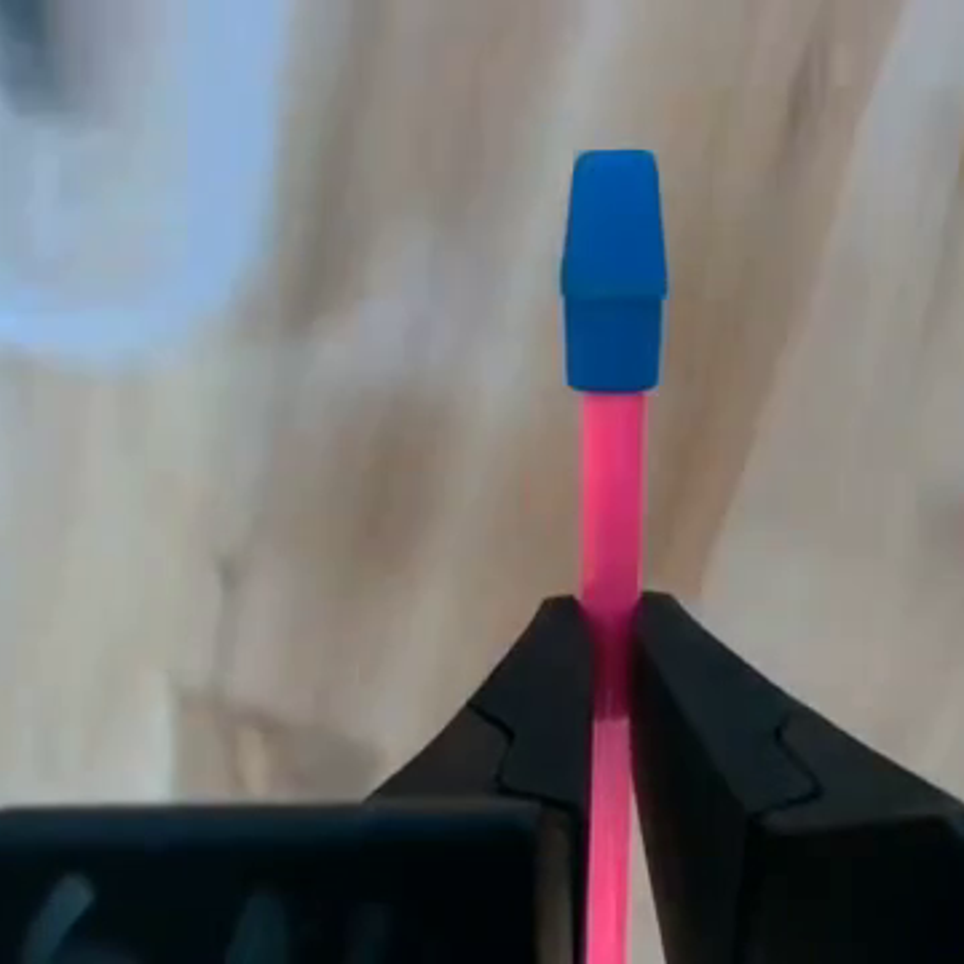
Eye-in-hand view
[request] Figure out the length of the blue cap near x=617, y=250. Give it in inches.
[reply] 1.0in
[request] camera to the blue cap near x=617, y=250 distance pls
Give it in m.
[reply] 0.087m
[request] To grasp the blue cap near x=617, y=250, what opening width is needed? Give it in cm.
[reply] 1.0cm
